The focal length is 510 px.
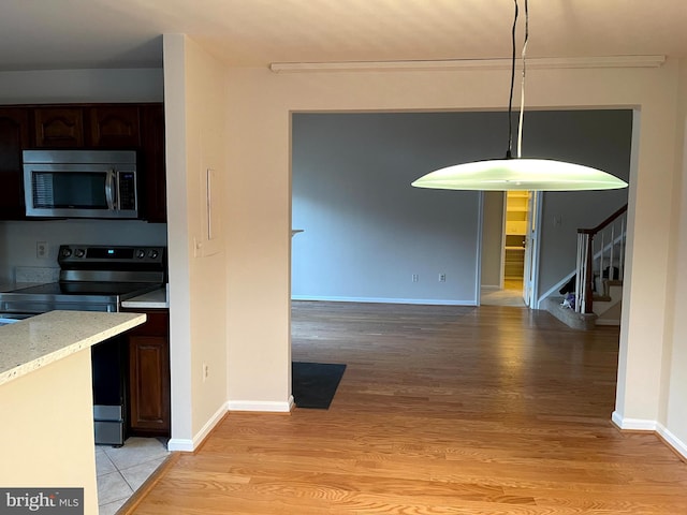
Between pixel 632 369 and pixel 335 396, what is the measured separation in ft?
6.51

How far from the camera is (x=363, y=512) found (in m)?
2.35

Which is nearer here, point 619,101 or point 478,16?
point 478,16

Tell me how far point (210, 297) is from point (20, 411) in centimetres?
175

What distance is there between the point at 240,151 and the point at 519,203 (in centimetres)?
825

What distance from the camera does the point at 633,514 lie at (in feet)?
7.70

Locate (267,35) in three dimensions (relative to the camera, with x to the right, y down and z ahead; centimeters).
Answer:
(-40, -116, 268)

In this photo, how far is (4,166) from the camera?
3246 mm

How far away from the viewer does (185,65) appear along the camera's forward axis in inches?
106

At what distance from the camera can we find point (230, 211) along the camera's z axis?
11.1ft

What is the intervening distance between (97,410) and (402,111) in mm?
2547

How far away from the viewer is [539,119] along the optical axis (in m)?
7.09

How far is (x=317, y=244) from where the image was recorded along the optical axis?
25.3 feet

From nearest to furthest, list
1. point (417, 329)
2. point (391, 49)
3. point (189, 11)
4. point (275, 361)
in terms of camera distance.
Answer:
point (189, 11) → point (391, 49) → point (275, 361) → point (417, 329)

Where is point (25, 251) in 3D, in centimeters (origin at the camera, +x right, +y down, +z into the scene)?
(-223, -4, 360)

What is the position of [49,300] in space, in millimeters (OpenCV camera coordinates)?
(-1623, 240, 2840)

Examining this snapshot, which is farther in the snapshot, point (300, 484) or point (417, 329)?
point (417, 329)

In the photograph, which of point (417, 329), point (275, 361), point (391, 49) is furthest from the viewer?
point (417, 329)

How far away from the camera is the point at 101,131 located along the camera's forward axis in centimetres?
314

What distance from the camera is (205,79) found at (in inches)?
117

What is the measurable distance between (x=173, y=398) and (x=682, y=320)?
2918mm

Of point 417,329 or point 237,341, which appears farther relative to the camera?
point 417,329

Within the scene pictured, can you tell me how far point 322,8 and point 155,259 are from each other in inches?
77.1
